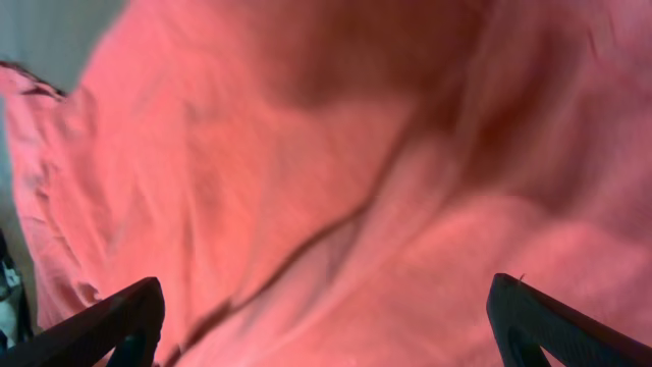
Input: how do i move the hand so it points straight at the red cloth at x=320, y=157, left/right and up/down
Output: Approximately 0.2 cm left and 1.3 cm up.
Input: How far from the camera would you say the red cloth is?
Output: 16.7 cm or so.
